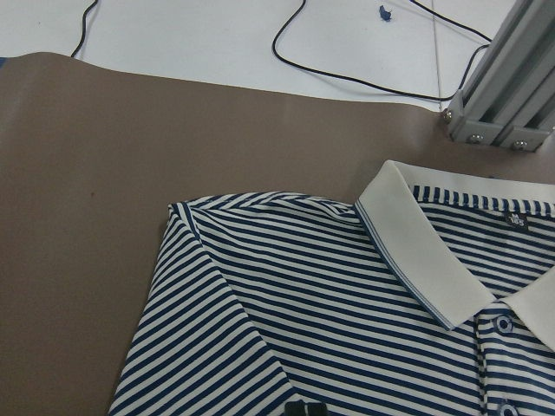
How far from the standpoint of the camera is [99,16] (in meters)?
0.523

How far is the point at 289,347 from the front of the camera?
230 mm

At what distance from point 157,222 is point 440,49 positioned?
43.8 centimetres

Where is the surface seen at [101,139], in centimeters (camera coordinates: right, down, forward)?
(-13.0, -5.3, 29.8)

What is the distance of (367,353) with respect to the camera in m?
0.230

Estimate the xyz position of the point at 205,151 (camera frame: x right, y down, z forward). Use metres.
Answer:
(-0.054, -0.044, 0.297)

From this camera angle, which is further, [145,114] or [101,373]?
[145,114]

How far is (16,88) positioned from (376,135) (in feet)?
0.933

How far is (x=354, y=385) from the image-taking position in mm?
221

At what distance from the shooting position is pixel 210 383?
8.34 inches

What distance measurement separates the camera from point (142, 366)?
0.219 meters

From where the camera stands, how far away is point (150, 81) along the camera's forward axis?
327 mm

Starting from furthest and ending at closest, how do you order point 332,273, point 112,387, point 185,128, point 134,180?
point 185,128 > point 134,180 > point 332,273 > point 112,387

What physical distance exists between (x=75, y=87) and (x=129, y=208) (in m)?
0.122

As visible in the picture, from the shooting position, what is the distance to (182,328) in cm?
22.6

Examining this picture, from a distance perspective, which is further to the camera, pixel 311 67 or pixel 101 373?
pixel 311 67

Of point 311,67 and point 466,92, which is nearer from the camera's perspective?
point 466,92

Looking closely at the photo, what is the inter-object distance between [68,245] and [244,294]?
0.388 ft

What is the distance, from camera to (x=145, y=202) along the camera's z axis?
275mm

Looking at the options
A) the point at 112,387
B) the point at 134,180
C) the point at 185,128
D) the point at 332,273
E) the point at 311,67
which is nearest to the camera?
the point at 112,387

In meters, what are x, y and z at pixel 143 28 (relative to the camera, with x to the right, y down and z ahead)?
(-0.172, -0.233, 0.515)

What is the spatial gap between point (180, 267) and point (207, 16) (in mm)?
409

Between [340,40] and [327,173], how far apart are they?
0.993ft
